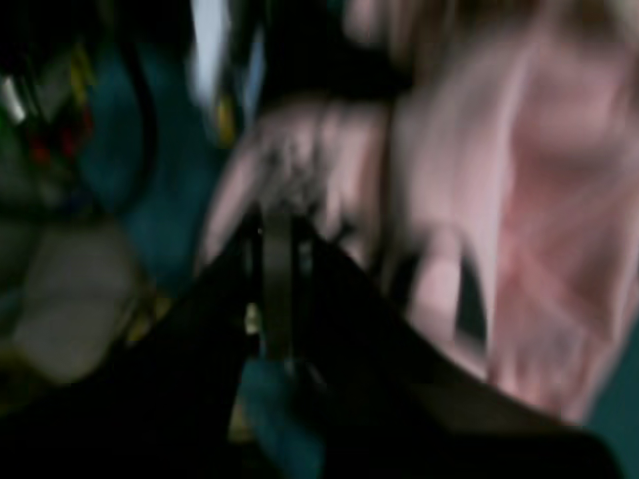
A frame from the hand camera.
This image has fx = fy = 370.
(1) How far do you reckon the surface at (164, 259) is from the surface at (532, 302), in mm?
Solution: About 248 millimetres, straight-line.
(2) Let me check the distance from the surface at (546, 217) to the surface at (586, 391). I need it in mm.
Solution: Just about 69 millimetres.
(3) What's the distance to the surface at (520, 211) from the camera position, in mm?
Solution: Depth: 169 millimetres.
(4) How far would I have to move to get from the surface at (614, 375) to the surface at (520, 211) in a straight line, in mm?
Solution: That's roughly 71 millimetres.
